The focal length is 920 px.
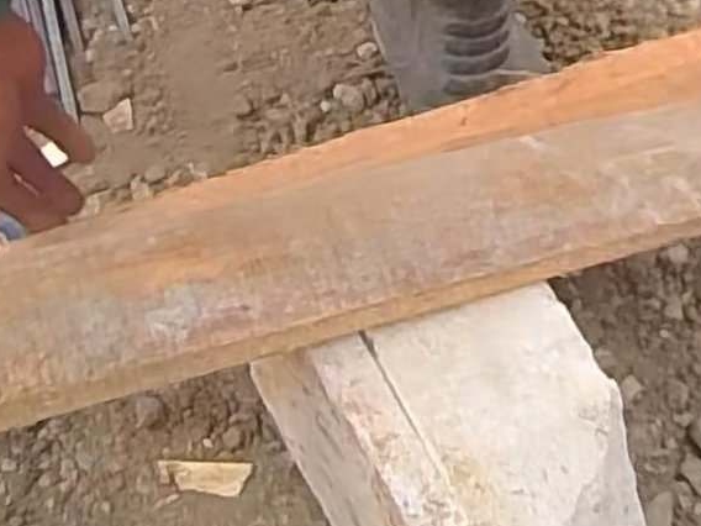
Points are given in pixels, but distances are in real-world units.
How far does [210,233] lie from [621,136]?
170 mm

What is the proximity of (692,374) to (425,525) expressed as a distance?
1.003ft

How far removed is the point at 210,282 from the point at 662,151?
0.19 meters

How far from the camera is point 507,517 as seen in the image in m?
0.34

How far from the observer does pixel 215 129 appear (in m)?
0.68

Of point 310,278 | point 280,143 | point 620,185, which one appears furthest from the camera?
point 280,143

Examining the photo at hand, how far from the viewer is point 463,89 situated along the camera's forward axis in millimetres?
560

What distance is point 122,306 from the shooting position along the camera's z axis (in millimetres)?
309

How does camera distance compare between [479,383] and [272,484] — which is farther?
[272,484]

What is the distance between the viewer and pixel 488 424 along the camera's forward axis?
35.0cm

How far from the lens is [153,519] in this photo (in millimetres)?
541

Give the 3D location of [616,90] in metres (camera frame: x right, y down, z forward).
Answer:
(0.150, -0.098, 0.532)

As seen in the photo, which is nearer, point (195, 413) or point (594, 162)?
point (594, 162)

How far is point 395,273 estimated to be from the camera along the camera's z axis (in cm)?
33.0

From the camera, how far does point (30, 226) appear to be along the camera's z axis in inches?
22.05

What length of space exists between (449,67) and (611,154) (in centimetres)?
20.4

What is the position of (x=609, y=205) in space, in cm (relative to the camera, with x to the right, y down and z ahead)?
(9.9, -2.2, 35.9)

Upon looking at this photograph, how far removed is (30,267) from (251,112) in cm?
37.3

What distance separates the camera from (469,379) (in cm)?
35.7

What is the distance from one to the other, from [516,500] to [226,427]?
251 mm

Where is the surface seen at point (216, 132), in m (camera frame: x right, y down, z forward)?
(-0.099, -0.096, 0.673)

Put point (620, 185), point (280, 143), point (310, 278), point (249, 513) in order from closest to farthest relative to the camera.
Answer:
point (310, 278), point (620, 185), point (249, 513), point (280, 143)
